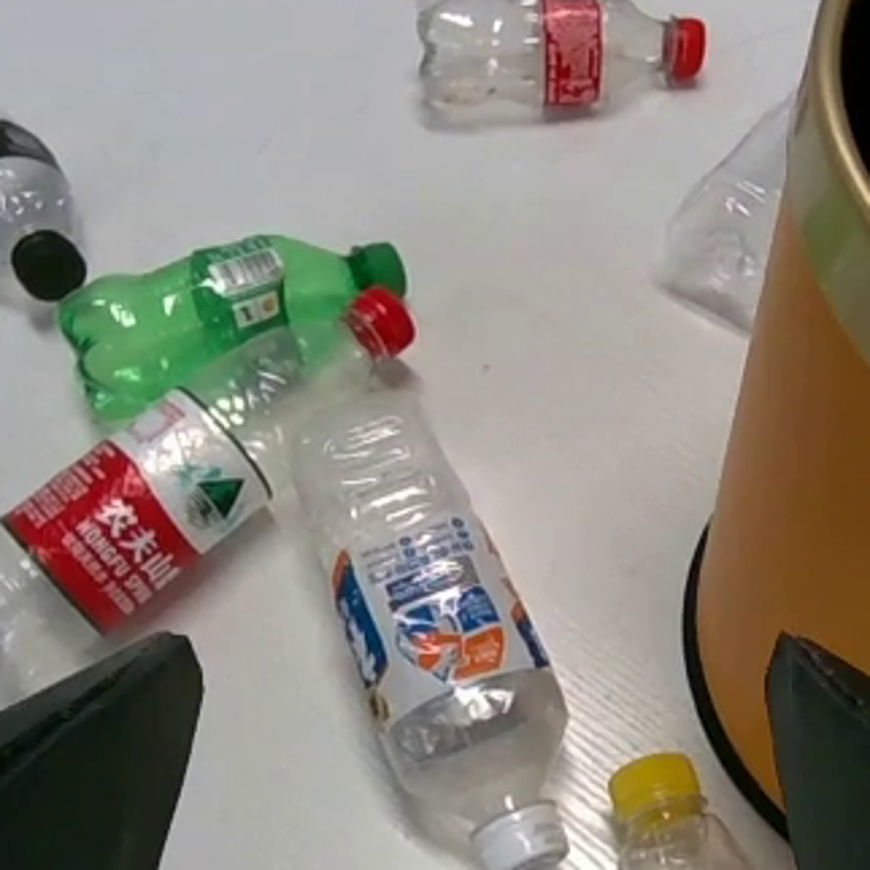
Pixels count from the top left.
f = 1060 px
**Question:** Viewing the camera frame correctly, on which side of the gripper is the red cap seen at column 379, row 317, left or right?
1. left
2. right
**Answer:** 1

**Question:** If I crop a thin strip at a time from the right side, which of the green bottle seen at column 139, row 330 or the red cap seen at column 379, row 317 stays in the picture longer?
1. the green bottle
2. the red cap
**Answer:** 1

